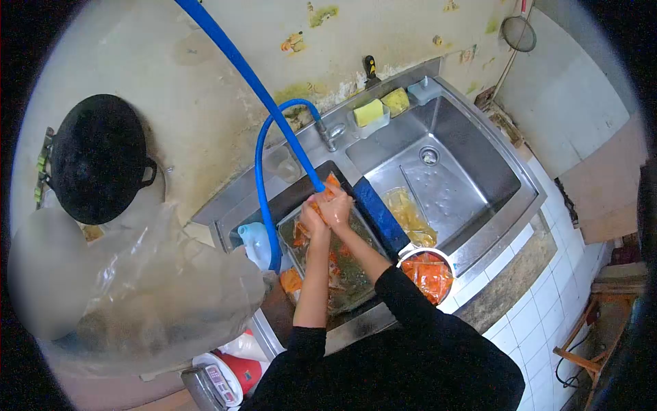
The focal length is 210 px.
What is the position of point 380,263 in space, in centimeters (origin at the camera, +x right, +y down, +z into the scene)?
(10.1, 10.8, 43.1)

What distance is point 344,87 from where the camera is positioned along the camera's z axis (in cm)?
58.5

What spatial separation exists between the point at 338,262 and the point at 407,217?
36.1 centimetres

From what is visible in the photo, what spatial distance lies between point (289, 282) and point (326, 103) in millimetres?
752

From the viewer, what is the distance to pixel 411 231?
0.876m

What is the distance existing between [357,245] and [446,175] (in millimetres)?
718

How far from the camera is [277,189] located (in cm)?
71.3

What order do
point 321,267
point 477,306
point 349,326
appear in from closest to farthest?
1. point 321,267
2. point 349,326
3. point 477,306

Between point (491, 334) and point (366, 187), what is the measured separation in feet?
4.744

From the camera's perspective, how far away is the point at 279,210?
84.6cm

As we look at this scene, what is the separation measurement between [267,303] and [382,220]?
0.502 meters

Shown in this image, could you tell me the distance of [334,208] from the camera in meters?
0.509

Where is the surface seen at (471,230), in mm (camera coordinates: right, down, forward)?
(647, 84, 826)

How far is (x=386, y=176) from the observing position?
980 mm

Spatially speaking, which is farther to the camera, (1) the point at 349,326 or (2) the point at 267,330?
(2) the point at 267,330

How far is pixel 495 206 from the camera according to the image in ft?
2.609

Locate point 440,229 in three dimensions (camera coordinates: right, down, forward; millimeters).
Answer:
(482, 75, 849)

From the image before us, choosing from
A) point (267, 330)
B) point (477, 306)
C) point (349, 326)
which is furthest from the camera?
point (477, 306)

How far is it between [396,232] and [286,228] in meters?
0.458

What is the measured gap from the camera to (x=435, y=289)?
466 mm

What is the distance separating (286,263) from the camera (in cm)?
88.1

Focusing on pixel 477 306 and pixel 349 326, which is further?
pixel 477 306
